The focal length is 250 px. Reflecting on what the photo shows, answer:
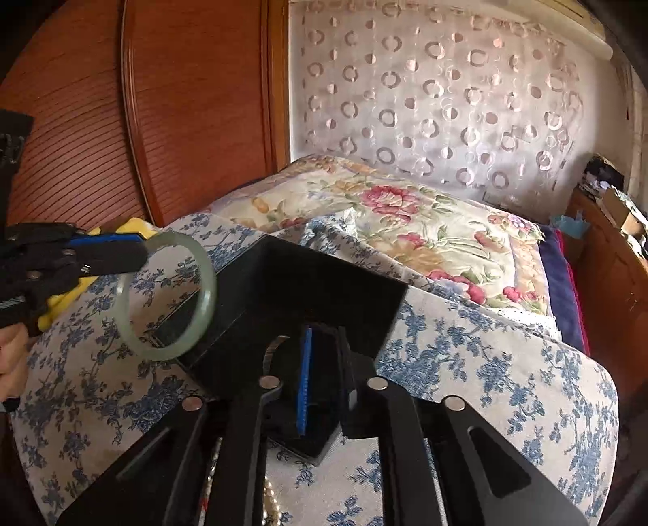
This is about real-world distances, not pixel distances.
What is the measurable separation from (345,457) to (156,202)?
0.957m

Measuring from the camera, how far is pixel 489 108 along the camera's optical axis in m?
1.165

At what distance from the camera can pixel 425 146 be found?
1.610m

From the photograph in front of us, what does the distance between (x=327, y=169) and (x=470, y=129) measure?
116.9 cm

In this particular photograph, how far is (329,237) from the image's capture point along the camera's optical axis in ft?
2.155

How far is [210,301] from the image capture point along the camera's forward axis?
108 mm

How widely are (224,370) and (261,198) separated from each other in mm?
821

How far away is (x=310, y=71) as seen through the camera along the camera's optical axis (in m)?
1.586

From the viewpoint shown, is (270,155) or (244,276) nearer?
(244,276)

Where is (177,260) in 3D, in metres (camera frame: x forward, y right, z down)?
(0.278, -0.183, -0.015)

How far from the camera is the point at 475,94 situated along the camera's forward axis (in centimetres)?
115.7

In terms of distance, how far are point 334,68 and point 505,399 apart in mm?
2199

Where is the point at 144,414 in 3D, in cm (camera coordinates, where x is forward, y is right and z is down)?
(13.6, -14.2, 11.3)

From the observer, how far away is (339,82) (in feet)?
5.134

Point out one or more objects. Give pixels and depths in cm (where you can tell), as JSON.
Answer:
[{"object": "black box", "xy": [324, 283], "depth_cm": 19.7}, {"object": "cuff", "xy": [270, 356]}]

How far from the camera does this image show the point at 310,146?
205.5 centimetres

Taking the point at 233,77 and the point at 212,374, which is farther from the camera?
the point at 233,77

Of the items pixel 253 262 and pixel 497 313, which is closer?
pixel 253 262
